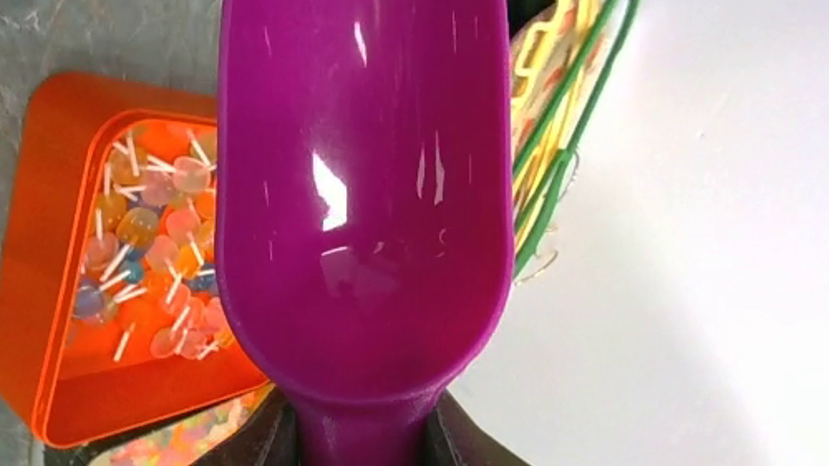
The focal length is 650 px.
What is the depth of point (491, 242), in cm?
12.7
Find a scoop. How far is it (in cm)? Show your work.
Position in the image: (363, 252)
Endpoints: (221, 293), (506, 293)
Span in the image = 506 - 221 = 285 px
Real span ≈ 5.4 cm
Depth = focal length · real span / span in the image = 650 · 5.4 / 285 = 12.3 cm
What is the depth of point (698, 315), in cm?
57.6
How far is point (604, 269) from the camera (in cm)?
61.7
